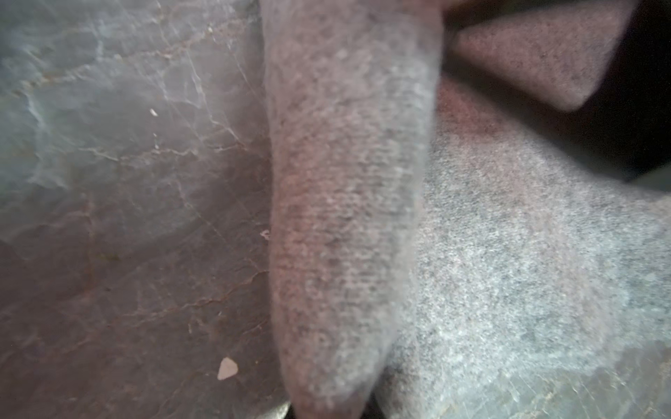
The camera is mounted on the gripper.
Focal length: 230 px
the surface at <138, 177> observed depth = 11.2 cm.
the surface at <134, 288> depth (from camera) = 10.5 cm.
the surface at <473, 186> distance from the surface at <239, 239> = 11.4 cm.
